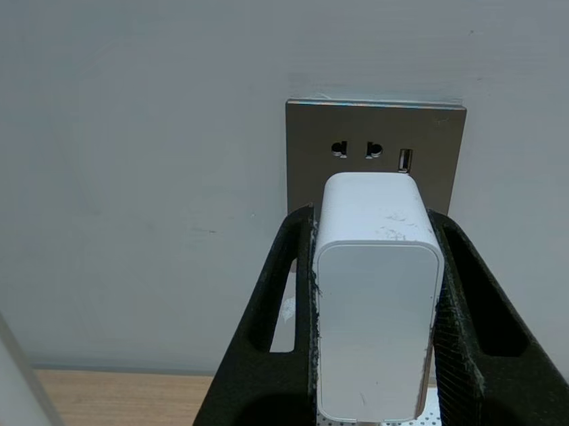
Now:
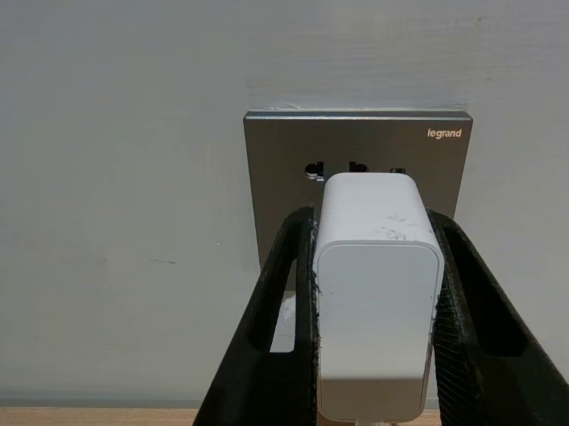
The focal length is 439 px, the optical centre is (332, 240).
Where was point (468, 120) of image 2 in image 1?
[463, 110]
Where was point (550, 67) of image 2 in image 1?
[528, 71]
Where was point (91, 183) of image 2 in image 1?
[154, 156]
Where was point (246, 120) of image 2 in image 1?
[287, 105]
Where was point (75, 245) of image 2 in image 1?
[134, 210]
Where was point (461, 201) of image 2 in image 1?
[457, 182]
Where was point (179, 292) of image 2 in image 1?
[216, 257]
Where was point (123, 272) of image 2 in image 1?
[171, 236]
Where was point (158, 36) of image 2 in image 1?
[222, 37]
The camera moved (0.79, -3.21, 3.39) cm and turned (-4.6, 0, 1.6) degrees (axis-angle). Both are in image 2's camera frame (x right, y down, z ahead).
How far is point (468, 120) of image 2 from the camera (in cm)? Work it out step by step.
In image 1: (463, 110)
Lens distortion: small
With the camera's turn undone = (463, 110) rotated by (4.6, 0, -1.6) degrees = (462, 67)
Shift in y = 67 - 120 = -53 px
Pixels from centre = 67 - 240 = -173 px
Depth = (focal length * move down - pixels from centre * move ahead) / shift = (439 * (-3.21) - (-173) * 3.39) / (-53) = (-1409.19 - (-586.47)) / (-53) = -822.72 / (-53) = 15.5 cm
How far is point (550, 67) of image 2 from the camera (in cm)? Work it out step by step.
In image 1: (528, 71)
Lens distortion: small
With the camera's turn undone = (528, 71) rotated by (4.6, 0, -1.6) degrees = (530, 23)
Shift in y = 23 - 67 = -44 px
Pixels from centre = 23 - 240 = -217 px
Depth = (focal length * move down - pixels from centre * move ahead) / shift = (439 * (-3.21) - (-217) * 3.39) / (-44) = (-1409.19 - (-735.63)) / (-44) = -673.56 / (-44) = 15.3 cm
